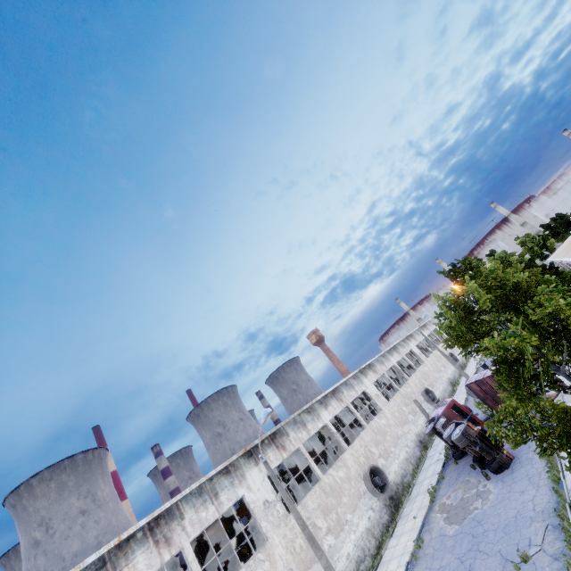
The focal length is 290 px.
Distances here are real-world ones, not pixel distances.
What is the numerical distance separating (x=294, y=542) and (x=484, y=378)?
58.5ft

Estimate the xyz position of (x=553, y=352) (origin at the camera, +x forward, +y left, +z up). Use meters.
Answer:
(9.08, -8.52, -2.14)

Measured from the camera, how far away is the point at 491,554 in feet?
40.0

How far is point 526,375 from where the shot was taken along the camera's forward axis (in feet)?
25.3

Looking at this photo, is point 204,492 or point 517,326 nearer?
point 204,492

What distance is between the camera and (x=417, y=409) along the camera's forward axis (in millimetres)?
33562

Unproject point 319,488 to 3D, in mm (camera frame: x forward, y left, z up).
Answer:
(20141, -2423, -14319)

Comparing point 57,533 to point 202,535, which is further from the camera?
point 57,533

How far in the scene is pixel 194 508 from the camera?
15.5m

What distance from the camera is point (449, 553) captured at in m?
14.1

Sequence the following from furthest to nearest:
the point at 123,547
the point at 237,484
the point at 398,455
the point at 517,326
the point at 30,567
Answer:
the point at 30,567 → the point at 398,455 → the point at 517,326 → the point at 237,484 → the point at 123,547

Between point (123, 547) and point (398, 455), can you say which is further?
point (398, 455)

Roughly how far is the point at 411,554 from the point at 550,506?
7716mm

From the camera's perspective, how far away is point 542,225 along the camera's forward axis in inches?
2655

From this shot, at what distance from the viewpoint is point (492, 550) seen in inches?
485

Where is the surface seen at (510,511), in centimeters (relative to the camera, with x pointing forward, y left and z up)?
(1345, -1062, -1066)

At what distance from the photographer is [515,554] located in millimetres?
11258

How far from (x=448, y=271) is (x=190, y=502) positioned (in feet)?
57.2

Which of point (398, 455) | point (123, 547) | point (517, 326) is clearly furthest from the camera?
point (398, 455)

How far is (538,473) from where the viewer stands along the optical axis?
14281mm

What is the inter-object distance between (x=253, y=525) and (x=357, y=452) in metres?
18.3

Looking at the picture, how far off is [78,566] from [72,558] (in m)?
87.2

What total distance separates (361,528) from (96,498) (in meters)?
91.3
